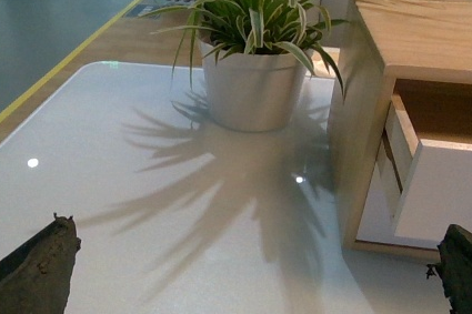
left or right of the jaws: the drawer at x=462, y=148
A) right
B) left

A)

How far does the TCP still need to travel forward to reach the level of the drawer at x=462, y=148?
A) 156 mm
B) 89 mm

A)

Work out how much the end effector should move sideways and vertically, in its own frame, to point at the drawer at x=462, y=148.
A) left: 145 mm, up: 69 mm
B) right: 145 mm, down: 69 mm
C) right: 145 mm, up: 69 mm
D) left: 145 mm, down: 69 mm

B)

